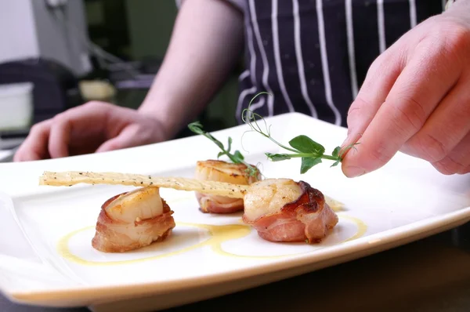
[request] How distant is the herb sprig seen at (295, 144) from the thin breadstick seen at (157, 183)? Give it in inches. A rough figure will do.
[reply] Roughly 3 inches.
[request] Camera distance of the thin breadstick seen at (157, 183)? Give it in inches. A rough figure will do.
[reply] Roughly 16 inches.
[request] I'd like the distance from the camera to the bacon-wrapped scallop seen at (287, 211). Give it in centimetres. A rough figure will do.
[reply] Roughly 38 centimetres.
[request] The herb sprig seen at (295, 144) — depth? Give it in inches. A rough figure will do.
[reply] Roughly 15 inches.
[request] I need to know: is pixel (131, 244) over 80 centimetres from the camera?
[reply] No.
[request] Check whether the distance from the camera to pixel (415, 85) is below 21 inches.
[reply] Yes.
